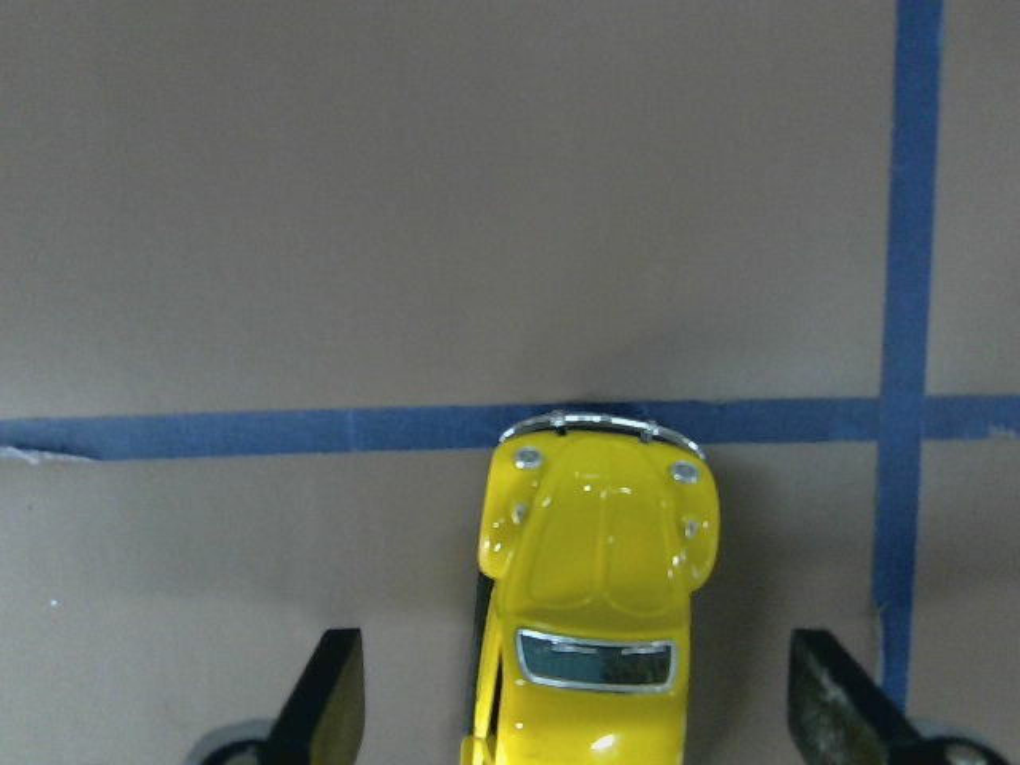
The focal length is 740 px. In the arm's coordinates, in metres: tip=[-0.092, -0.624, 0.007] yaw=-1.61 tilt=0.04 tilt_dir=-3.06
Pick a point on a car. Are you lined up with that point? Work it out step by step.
Car: at (598, 598)
Spot straight below the gripper: (571, 649)
Gap right in the picture ≈ 0.003 m
Gap up in the picture ≈ 0.023 m
Picture right, in the arm's axes = (cos(yaw), sin(yaw)) = (cos(-1.61), sin(-1.61)) = (-0.039, -0.999)
Picture up, in the arm's axes = (-sin(yaw), cos(yaw)) = (0.999, -0.039)
Move = gap right × picture right + gap up × picture up = 0.003 × (-0.039, -0.999) + 0.023 × (0.999, -0.039) = (0.023, -0.004) m
New position = tip + move = (-0.092, -0.624) + (0.023, -0.004) = (-0.069, -0.628) m
Length of the move = √(0.023² + (-0.004)²) = 0.023 m
Lined up (within 0.02 m)? 0.023 ≥ 0.02, so no
